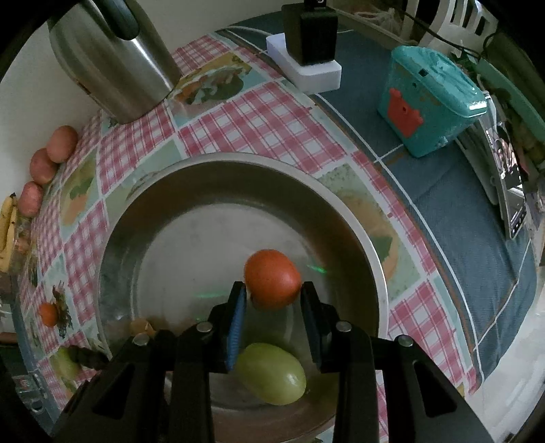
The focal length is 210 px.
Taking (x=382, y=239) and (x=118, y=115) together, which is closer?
(x=382, y=239)

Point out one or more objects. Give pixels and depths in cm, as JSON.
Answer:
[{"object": "smooth tangerine", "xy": [273, 284], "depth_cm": 11.2}, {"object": "oval green fruit", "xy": [273, 373], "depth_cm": 10.6}]

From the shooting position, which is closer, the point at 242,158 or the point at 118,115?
the point at 242,158

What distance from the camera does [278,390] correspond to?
102mm

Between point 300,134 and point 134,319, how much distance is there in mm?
230

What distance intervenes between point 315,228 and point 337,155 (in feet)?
0.231

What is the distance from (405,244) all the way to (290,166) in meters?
0.109

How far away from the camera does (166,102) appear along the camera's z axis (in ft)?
0.683

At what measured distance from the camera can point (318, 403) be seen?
111mm

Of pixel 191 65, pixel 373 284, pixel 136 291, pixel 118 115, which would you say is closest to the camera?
pixel 373 284

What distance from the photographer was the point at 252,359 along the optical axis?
11.3 centimetres

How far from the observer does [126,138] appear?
0.205 metres

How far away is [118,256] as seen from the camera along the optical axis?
0.150 m

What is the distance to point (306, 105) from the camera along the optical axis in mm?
176

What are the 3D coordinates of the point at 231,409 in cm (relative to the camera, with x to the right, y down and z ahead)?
(-3.4, 15.0, 13.0)

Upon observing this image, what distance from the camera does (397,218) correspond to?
0.146 m

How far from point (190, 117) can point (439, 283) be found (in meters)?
0.292

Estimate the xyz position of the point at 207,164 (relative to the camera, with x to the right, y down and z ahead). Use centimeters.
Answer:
(-4.7, -5.1, 14.2)
